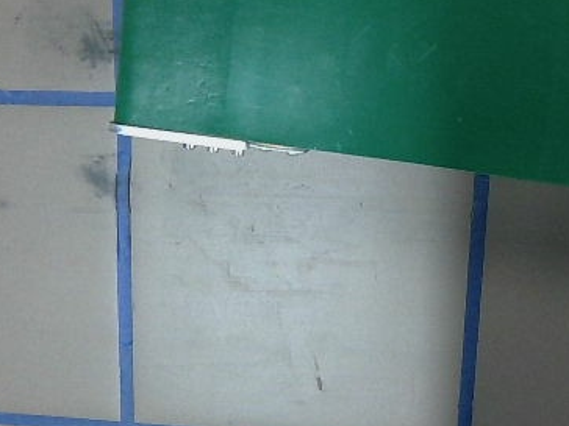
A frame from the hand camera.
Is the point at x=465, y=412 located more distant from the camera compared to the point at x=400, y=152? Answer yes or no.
yes
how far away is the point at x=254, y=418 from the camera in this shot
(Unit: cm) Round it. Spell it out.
fifty-three centimetres
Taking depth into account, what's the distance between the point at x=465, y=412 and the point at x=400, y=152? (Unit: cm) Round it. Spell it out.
twenty-one centimetres
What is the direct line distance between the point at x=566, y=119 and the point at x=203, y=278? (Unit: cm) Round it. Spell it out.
twenty-six centimetres
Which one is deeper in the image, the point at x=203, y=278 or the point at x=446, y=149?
the point at x=203, y=278
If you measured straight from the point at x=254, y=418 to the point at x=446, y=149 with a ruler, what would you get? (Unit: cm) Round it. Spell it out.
twenty-five centimetres
